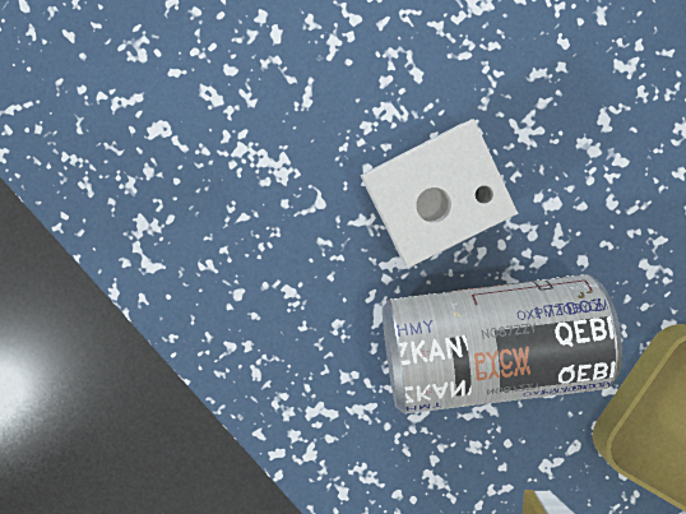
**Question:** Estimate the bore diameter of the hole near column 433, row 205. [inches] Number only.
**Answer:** 0.8

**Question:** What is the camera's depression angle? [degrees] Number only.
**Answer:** 83

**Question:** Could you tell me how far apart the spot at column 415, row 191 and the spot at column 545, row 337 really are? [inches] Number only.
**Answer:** 4.1

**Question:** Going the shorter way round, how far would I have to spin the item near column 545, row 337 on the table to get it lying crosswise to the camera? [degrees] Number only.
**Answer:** 7

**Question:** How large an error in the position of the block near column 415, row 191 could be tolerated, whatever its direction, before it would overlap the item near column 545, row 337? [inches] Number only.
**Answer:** 0.7

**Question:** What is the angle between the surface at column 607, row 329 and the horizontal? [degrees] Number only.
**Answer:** 16

